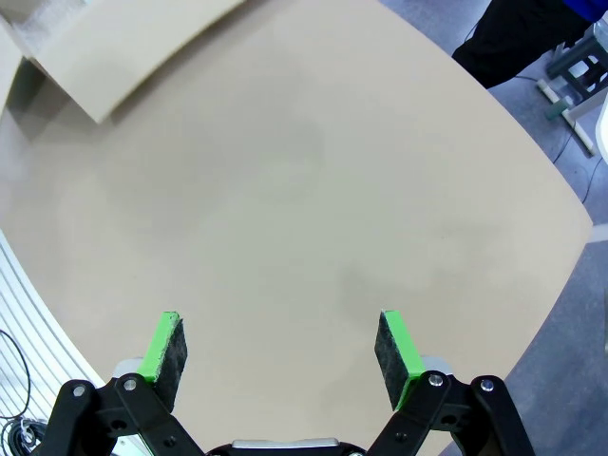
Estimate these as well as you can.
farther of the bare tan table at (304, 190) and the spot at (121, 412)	the bare tan table at (304, 190)
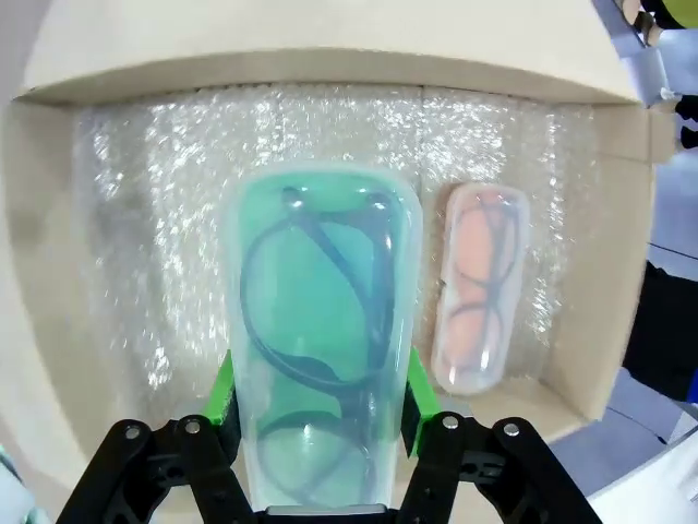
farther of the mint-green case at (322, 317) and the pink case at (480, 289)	the pink case
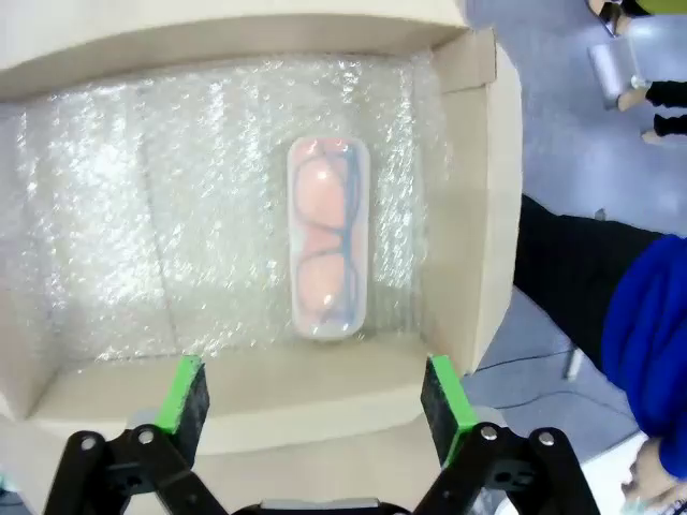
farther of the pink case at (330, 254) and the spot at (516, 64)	the spot at (516, 64)
